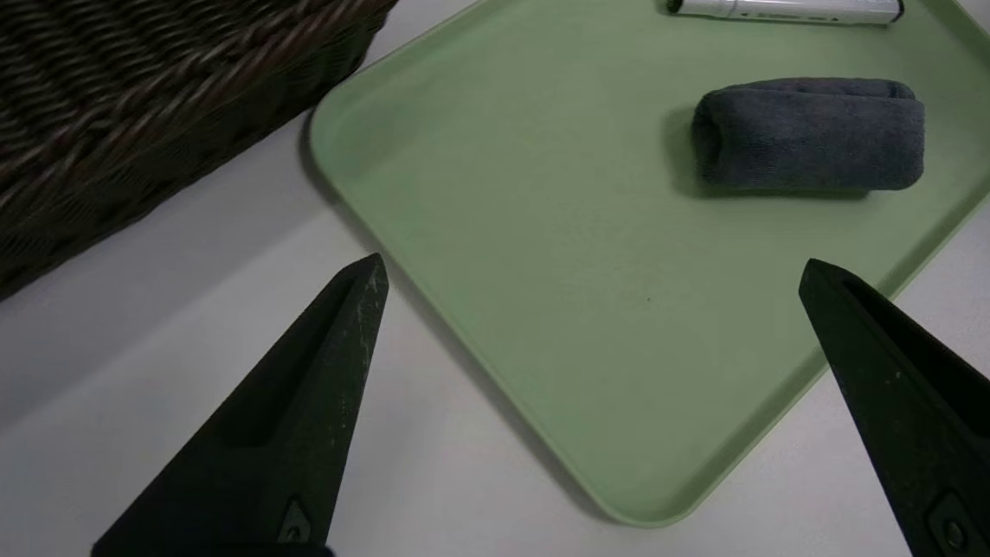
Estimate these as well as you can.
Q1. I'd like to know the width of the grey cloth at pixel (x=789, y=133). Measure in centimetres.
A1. ~5.6 centimetres.

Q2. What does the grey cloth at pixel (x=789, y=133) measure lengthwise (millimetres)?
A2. ~116 millimetres.

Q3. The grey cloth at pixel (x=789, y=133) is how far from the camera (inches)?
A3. ~10.6 inches.

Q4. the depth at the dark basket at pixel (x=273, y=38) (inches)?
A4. ~7.2 inches.

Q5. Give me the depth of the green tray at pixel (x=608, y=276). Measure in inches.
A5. ~11.3 inches.

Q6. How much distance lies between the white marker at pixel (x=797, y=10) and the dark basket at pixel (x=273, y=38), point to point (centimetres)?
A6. ~29.3 centimetres.

